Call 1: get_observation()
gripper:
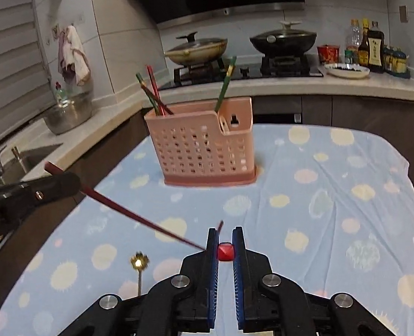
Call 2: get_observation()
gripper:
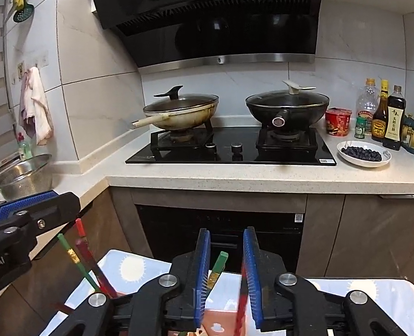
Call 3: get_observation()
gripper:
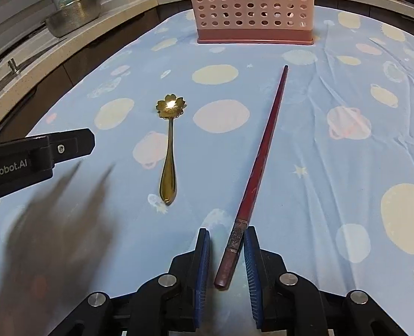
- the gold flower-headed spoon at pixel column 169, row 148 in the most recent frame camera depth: 183 mm
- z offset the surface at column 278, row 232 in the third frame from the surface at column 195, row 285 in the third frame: 46 mm
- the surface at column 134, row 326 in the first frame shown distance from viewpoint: 60 mm
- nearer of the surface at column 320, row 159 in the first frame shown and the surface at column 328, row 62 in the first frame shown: the surface at column 320, row 159 in the first frame shown
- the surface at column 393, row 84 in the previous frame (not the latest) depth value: 850 mm
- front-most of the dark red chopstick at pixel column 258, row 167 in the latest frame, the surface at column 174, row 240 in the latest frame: the surface at column 174, row 240 in the latest frame
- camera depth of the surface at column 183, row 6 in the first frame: 1109 mm
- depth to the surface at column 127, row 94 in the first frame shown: 1087 mm
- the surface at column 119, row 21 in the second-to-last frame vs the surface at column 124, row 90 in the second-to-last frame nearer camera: the surface at column 119, row 21 in the second-to-last frame
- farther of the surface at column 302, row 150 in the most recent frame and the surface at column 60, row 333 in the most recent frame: the surface at column 302, row 150 in the most recent frame
